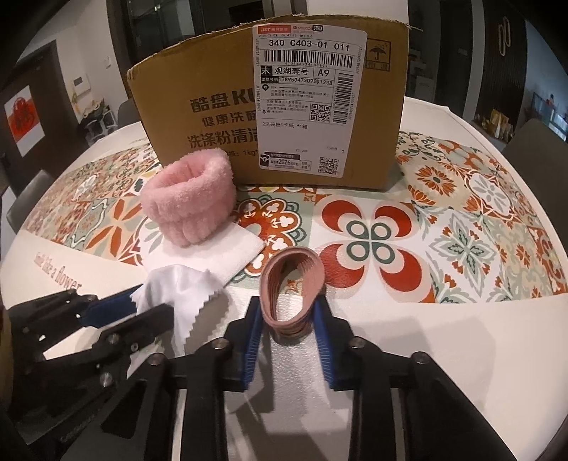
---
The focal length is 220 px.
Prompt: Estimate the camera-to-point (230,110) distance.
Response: 0.141m

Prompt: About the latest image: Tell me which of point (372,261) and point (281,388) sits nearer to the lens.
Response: point (281,388)

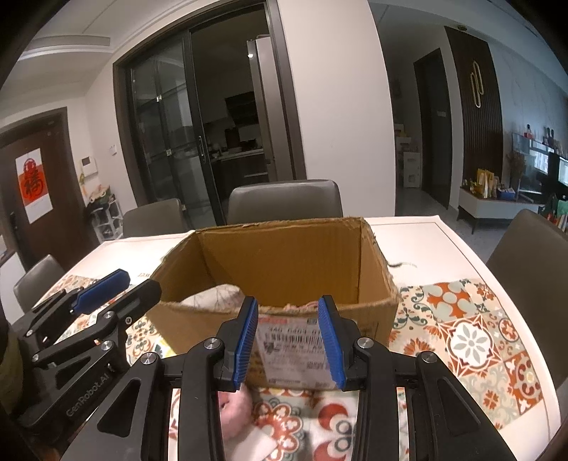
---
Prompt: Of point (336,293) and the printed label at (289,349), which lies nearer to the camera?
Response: the printed label at (289,349)

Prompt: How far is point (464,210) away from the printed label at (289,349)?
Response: 2.537m

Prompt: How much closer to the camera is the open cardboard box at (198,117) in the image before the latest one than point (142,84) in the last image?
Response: 1.032m

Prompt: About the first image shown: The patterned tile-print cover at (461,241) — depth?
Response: 0.142m

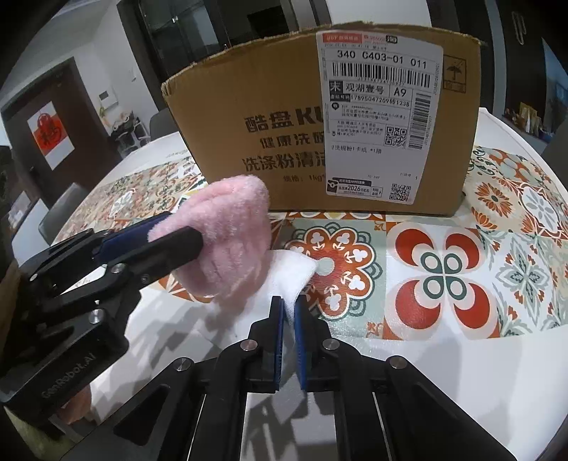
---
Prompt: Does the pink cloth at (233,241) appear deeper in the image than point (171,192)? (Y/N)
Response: N

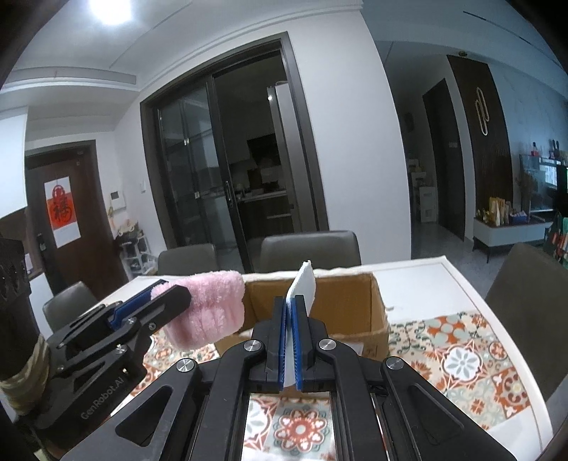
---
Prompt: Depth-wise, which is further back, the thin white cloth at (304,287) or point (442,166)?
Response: point (442,166)

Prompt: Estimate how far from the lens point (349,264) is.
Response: 0.701m

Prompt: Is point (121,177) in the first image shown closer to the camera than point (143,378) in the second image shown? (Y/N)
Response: N

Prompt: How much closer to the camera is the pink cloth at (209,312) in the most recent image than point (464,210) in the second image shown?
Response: 1.612m

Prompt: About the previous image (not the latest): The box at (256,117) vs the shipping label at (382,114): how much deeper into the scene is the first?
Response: 0.024m

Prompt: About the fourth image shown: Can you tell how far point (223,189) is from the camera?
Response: 1.691m

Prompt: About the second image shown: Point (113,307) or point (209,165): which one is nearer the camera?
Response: point (113,307)

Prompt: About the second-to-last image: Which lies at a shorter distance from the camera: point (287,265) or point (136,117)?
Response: point (287,265)

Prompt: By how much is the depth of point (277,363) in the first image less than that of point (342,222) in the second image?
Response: 0.145m

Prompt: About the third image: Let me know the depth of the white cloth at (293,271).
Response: 0.138m

